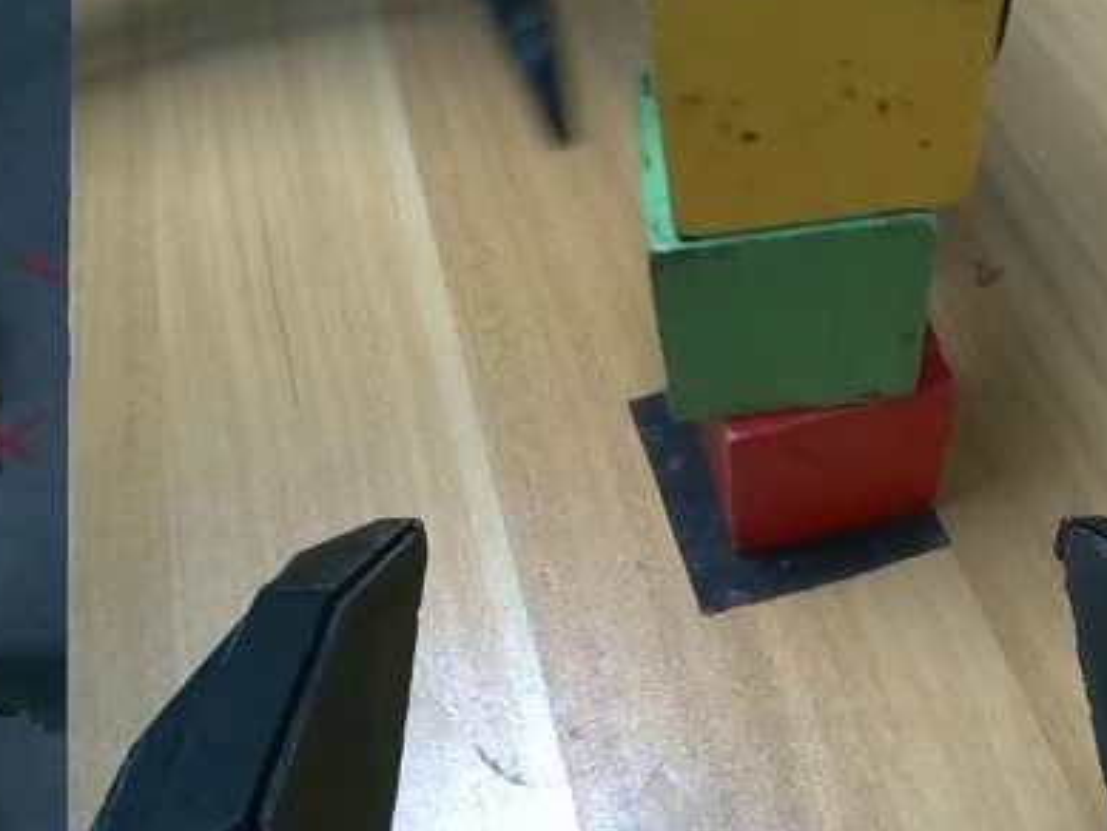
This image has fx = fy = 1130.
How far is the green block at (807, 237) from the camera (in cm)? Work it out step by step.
Actual size ≈ 3.8 cm
Endpoints: (650, 252), (934, 225)
Apparent size = √((934 - 650)² + (252 - 225)²) = 285 px
Distance from the camera = focal length × actual size / apparent size = 1130 × 3.8 / 285 = 15.1 cm
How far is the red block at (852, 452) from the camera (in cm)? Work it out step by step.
Actual size ≈ 4.3 cm
Endpoints: (725, 508), (954, 408)
Apparent size = √((954 - 725)² + (508 - 408)²) = 250 px
Distance from the camera = focal length × actual size / apparent size = 1130 × 4.3 / 250 = 19.4 cm
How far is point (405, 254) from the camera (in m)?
0.268
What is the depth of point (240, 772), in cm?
8.2
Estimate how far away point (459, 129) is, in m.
0.290
